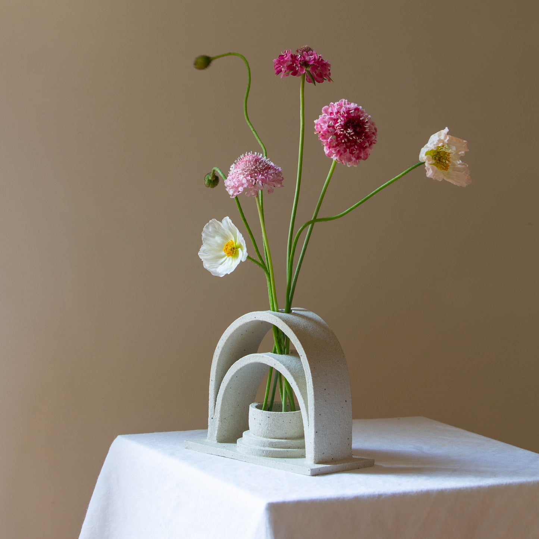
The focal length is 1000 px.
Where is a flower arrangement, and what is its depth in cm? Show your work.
Location: (265, 175)
Edge pixels: (265, 407), (353, 103)
Size in the image = sqrt((353 - 265)**2 + (407 - 103)**2) = 316 px
True size ~ 30.1 cm
Distance = focal length * true size / size in the image = 1000 * 30.1 / 316 = 95.3 cm
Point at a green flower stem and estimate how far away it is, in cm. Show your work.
Location: (296, 193)
Edge pixels: (286, 311), (304, 73)
Size in the image = sqrt((304 - 286)**2 + (311 - 73)**2) = 239 px
True size ~ 23.4 cm
Distance = focal length * true size / size in the image = 1000 * 23.4 / 239 = 97.9 cm
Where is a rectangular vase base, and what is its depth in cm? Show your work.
Location: (277, 462)
Edge pixels: (185, 446), (370, 466)
Size in the image = sqrt((370 - 185)**2 + (466 - 446)**2) = 186 px
True size ~ 17.2 cm
Distance = focal length * true size / size in the image = 1000 * 17.2 / 186 = 92.5 cm
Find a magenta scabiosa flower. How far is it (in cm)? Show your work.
Location: (346, 132)
Edge pixels: (329, 103), (363, 159)
Size in the image = sqrt((363 - 329)**2 + (159 - 103)**2) = 66 px
True size ~ 6.0 cm
Distance = focal length * true size / size in the image = 1000 * 6.0 / 66 = 90.9 cm
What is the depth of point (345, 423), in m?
0.94
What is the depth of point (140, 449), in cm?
100.2
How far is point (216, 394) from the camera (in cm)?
102.0
